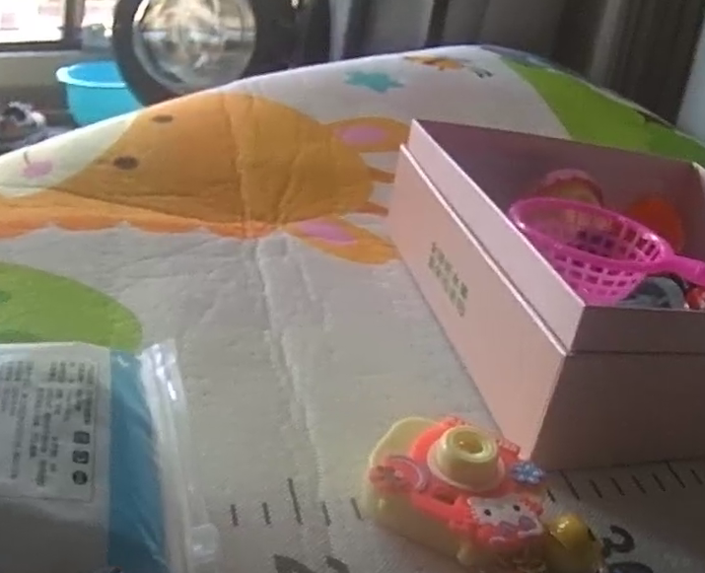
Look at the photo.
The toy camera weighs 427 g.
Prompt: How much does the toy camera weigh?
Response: The toy camera weighs 427 g.

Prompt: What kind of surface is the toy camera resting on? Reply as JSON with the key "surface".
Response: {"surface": "padded mat with cartoon animal print"}

Prompt: I want the one farther from the camera, the surface at <458, 219> or the surface at <604, 115>. Return JSON.
Response: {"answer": "surface at <604, 115>"}

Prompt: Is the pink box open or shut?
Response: Open at the top

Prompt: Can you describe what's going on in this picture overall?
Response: A pale mat printed with a cartoon animal and ruler-like markings fills most of the view. On it are a pink box holding colorful items, a toy camera with a cat-face decoration, and a clear plastic package with a printed label. Behind the mat there is a blue basin and a round glass door like a washing machine's.

